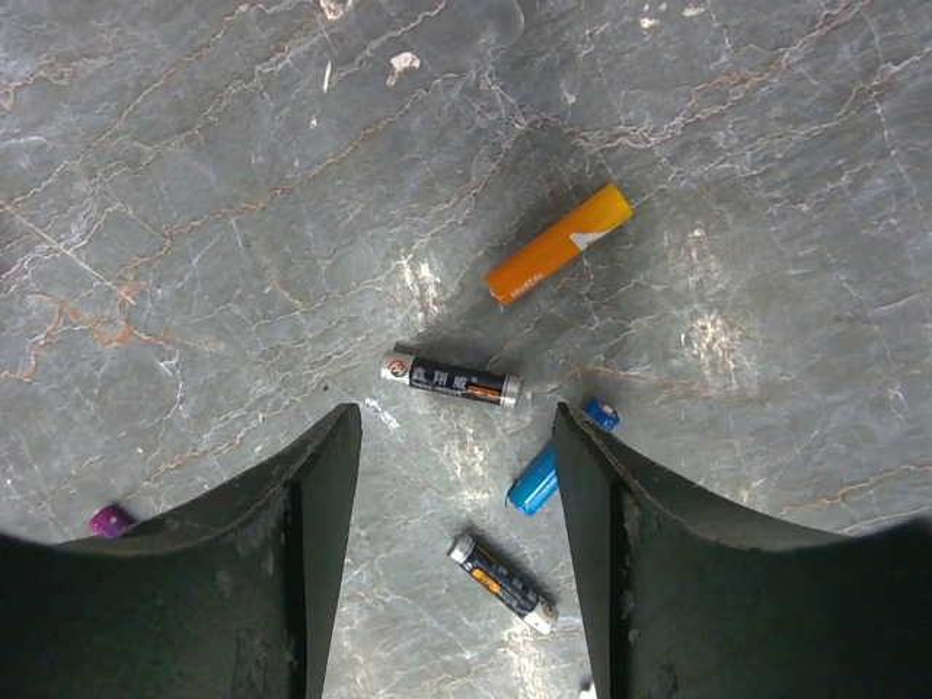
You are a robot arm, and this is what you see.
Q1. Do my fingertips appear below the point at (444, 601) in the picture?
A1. No.

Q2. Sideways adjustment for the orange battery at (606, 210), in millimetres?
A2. Right 40 mm.

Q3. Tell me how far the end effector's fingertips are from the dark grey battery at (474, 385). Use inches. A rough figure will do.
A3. ~1 in.

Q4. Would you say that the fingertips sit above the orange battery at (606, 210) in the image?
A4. No.

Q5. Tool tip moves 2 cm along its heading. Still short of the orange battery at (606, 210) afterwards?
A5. Yes.

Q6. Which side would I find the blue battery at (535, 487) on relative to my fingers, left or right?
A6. Right.

